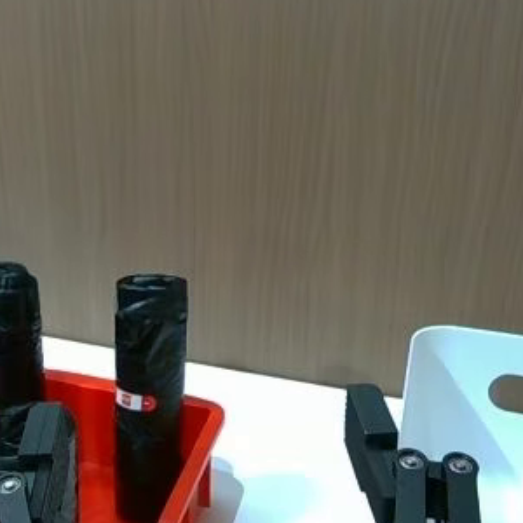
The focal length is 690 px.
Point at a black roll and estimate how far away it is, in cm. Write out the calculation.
Location: (149, 298)
Opposite edges: (117, 399), (182, 399)
Size in pixels = 182 - 117 = 65 px
Actual size ~ 4.1 cm
Distance = focal length * actual size / size in pixels = 690 * 4.1 / 65 = 43.5 cm
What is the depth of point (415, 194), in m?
0.542
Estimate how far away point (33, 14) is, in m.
0.597
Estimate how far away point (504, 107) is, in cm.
50.3
